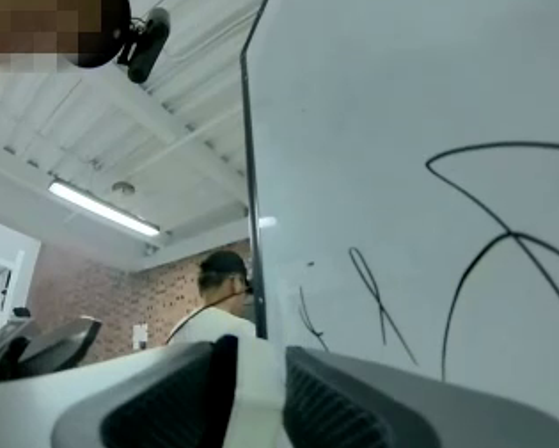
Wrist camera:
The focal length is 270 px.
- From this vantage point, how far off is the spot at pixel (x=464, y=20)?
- The spot at pixel (x=464, y=20) appears at a camera distance of 0.094 metres.
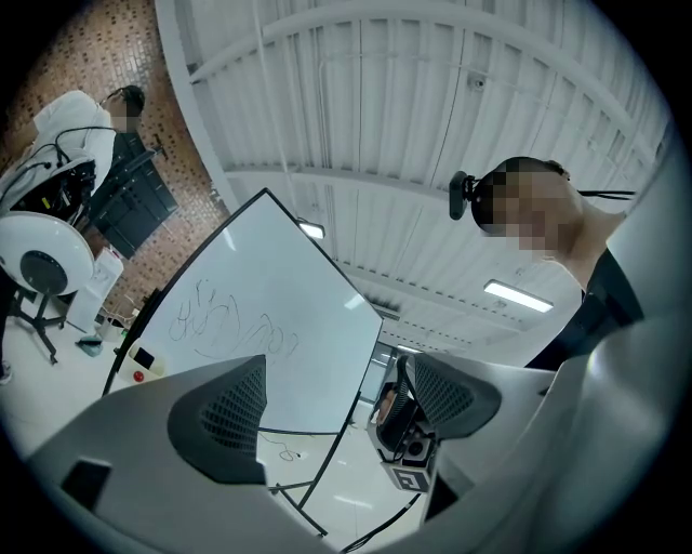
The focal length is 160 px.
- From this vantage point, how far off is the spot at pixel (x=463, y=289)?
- The spot at pixel (x=463, y=289) appears at a camera distance of 2.267 metres.
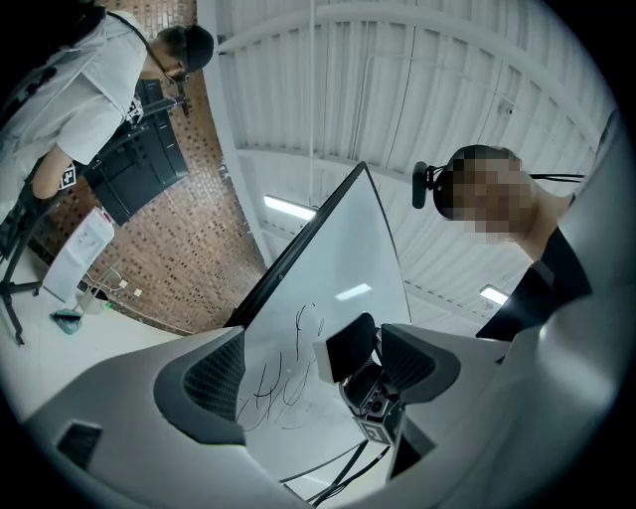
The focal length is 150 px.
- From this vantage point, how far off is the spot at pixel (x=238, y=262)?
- The spot at pixel (x=238, y=262) appears at a camera distance of 2.759 metres.
